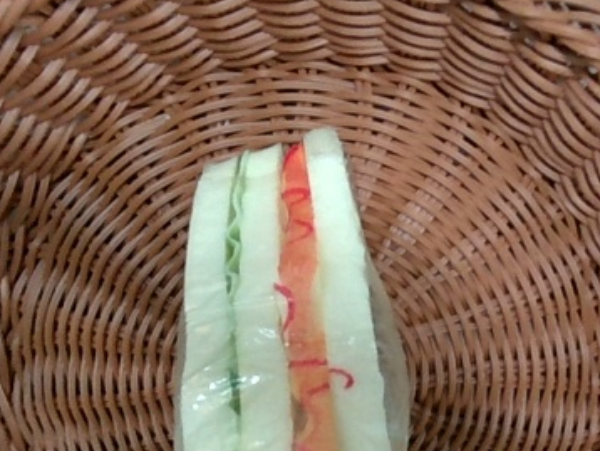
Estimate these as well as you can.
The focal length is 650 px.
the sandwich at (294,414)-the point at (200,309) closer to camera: the sandwich at (294,414)
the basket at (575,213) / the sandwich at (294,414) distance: 5.1 inches
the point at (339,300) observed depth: 6.4 inches
